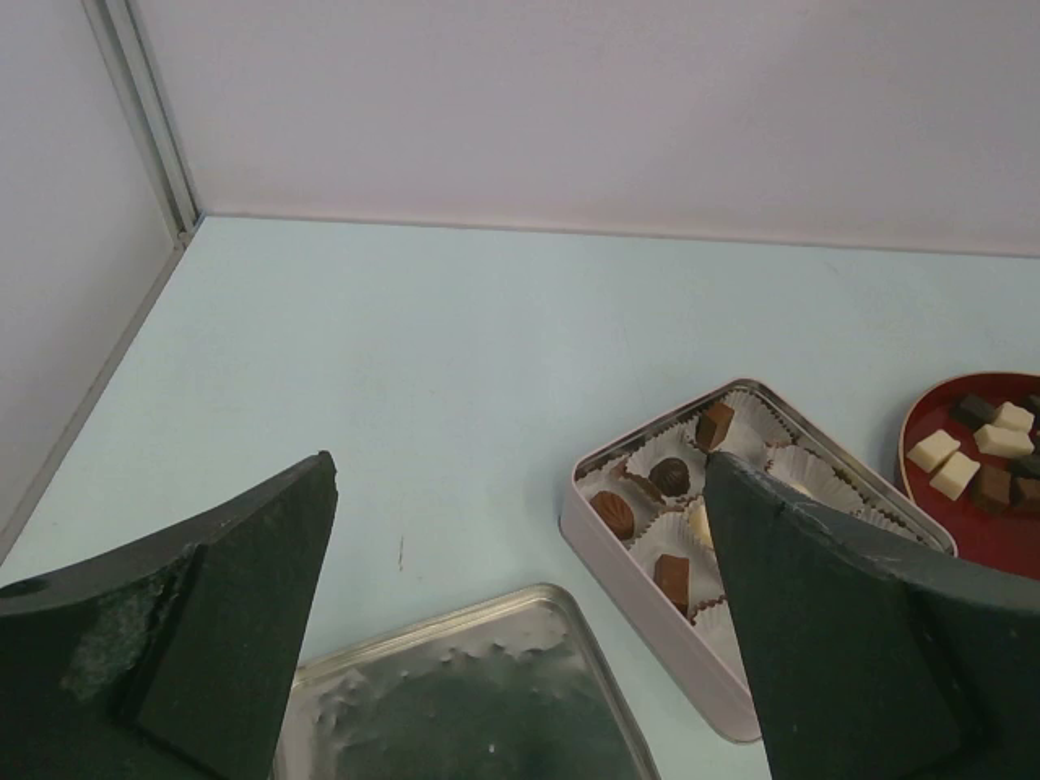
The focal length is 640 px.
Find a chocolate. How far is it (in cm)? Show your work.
Position in the image: (670, 475)
Endpoints: (658, 463), (686, 491)
Size in the image = sqrt((686 - 658)^2 + (491 - 463)^2) = 40 px
Real size: about 2.8 cm
Distance = focal length * real size / size in the image = 640 * 2.8 / 40 = 44.8 cm
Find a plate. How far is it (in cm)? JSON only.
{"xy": [1001, 543], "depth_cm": 44.8}
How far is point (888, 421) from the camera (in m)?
0.530
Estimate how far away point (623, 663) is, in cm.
37.5
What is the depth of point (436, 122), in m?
0.616
